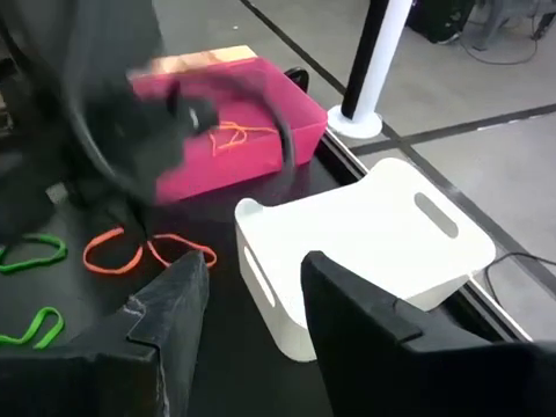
Ignoring horizontal offset, is the pink basket at x=221, y=163 down or up from the white basket at x=412, y=248 in the frame?
up
To reach the pink basket at x=221, y=163, does the white basket at x=412, y=248 need to go left or right, judging by the image?
left
